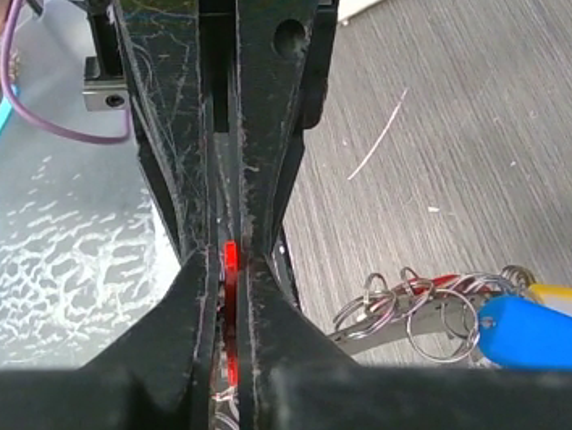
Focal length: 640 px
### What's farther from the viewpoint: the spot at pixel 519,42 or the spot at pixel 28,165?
spot at pixel 28,165

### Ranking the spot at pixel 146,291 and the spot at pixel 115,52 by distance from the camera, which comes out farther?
spot at pixel 146,291

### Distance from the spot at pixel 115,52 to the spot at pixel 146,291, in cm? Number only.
39.6

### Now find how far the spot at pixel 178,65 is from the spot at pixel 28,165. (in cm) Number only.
66.0

